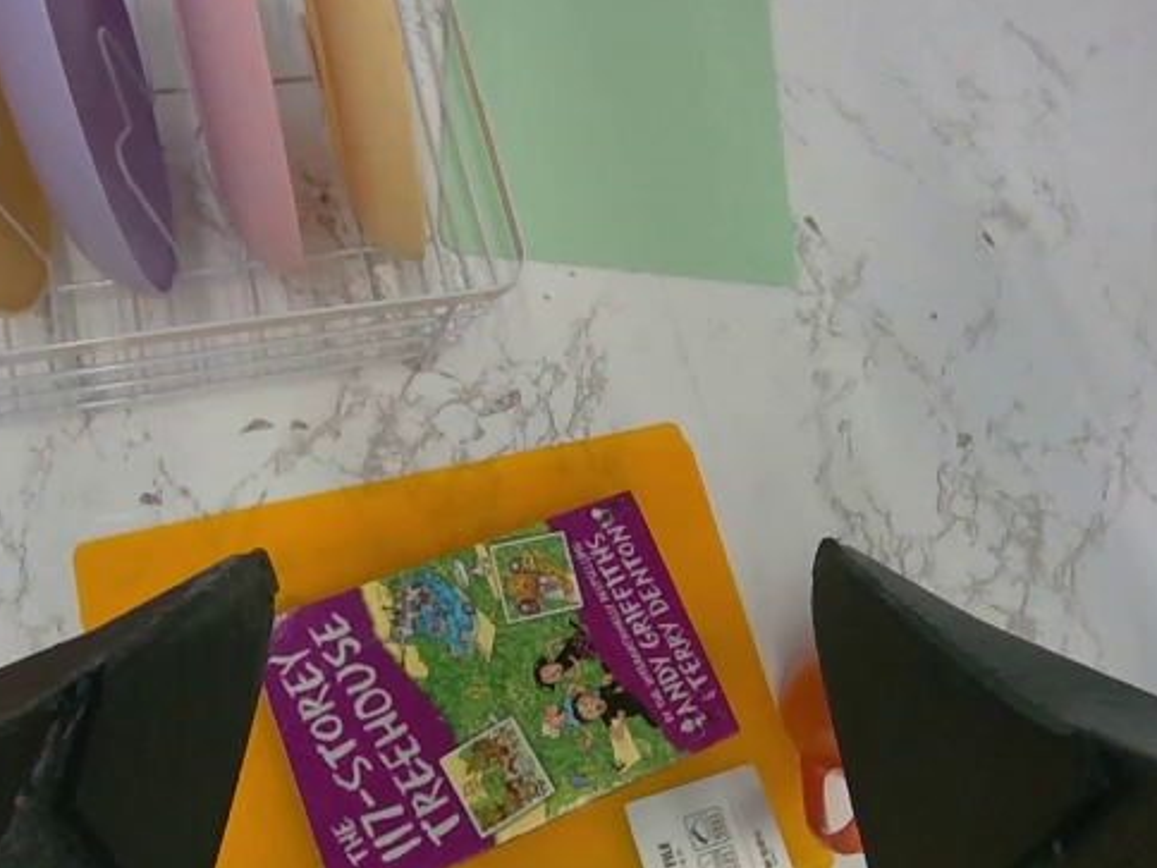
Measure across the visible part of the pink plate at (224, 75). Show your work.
True span ≈ 2.9 cm
Edge pixels: (191, 82), (269, 67)
Apparent span = √((269 - 191)² + (82 - 67)²) = 79 px
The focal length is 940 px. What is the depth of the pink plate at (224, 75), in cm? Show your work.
Depth = focal length · true span / apparent span = 940 · 2.9 / 79 = 34.5 cm
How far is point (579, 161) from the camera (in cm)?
56.4
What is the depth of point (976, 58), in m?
0.668
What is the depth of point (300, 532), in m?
0.460
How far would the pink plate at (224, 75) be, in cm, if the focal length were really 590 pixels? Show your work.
Depth = focal length · true span / apparent span = 590 · 2.9 / 79 = 21.7 cm
